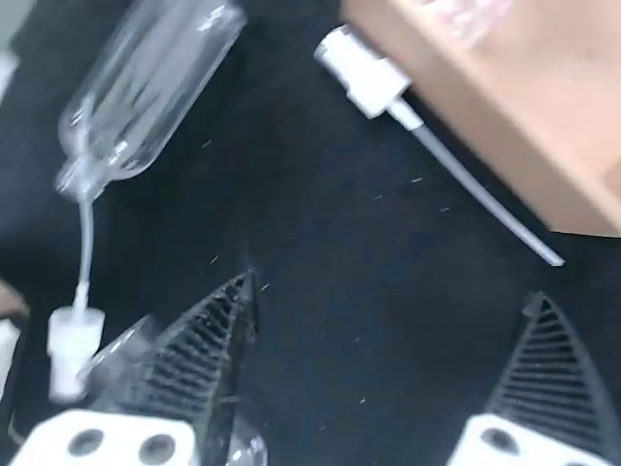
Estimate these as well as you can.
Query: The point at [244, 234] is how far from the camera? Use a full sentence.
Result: In this image, the depth of the point at [244, 234] is roughly 8.9 inches.
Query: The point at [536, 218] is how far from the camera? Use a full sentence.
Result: In this image, the depth of the point at [536, 218] is roughly 9.0 inches.
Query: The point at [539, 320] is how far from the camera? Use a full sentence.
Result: In this image, the depth of the point at [539, 320] is roughly 4.0 inches.
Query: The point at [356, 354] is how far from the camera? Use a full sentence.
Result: In this image, the depth of the point at [356, 354] is roughly 8.9 inches.
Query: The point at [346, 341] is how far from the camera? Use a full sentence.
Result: In this image, the depth of the point at [346, 341] is roughly 8.9 inches.
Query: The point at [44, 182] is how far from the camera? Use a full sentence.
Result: In this image, the depth of the point at [44, 182] is roughly 8.9 inches.
